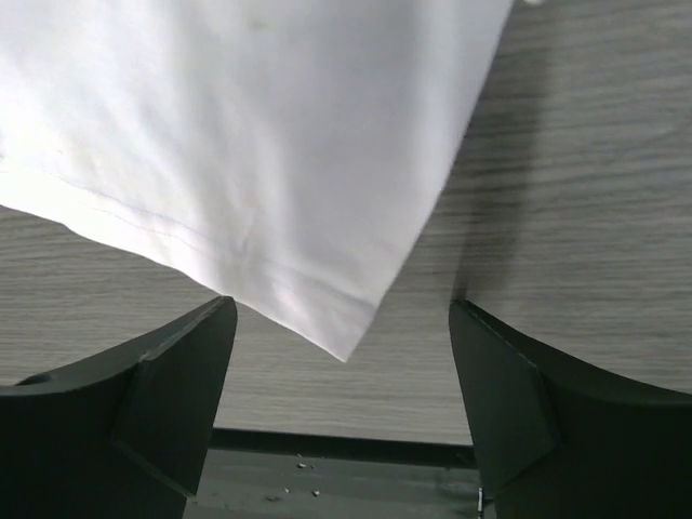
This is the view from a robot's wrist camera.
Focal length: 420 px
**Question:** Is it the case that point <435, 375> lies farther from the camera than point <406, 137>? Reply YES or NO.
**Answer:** YES

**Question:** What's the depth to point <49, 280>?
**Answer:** 18.0 centimeters

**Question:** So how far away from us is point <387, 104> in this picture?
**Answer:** 11.5 centimeters

